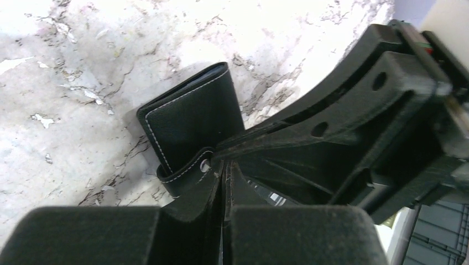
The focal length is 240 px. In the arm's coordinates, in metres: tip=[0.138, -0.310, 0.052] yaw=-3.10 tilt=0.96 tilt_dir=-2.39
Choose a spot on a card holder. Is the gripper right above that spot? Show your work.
Card holder: pixel (189, 118)
Going straight down, the gripper lands at: (200, 155)
Offset right in the image ≈ -0.005 m
Offset up in the image ≈ 0.026 m
Image right, in the arm's axes = (cos(yaw), sin(yaw)) = (cos(-3.10), sin(-3.10)) = (-0.999, -0.042)
Image up, in the arm's axes = (-sin(yaw), cos(yaw)) = (0.042, -0.999)
Move = offset right × image right + offset up × image up = -0.005 × (-0.999, -0.042) + 0.026 × (0.042, -0.999) = (0.006, -0.026) m
Target = tip + move = (0.138, -0.310) + (0.006, -0.026) = (0.144, -0.336) m
Length of the move = √(0.006² + (-0.026)²) = 0.027 m
Lined up (within 0.02 m)? 0.027 ≥ 0.02, so no
